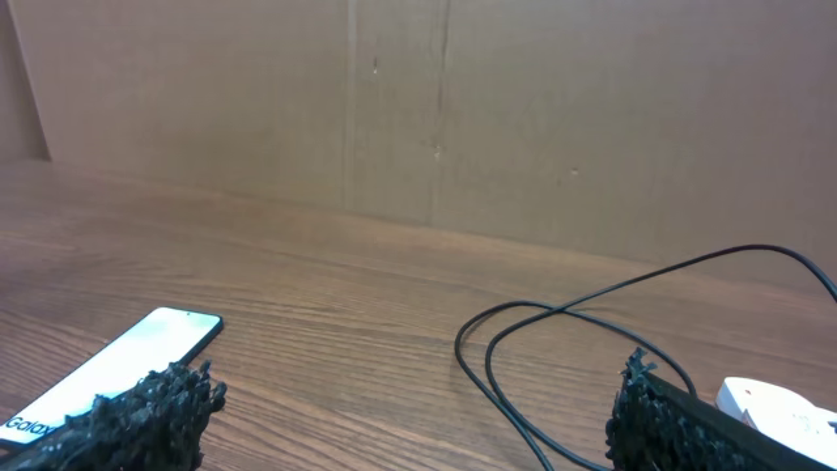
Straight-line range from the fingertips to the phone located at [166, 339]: 36.5cm.
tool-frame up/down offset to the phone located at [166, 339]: Down by 17.3cm.
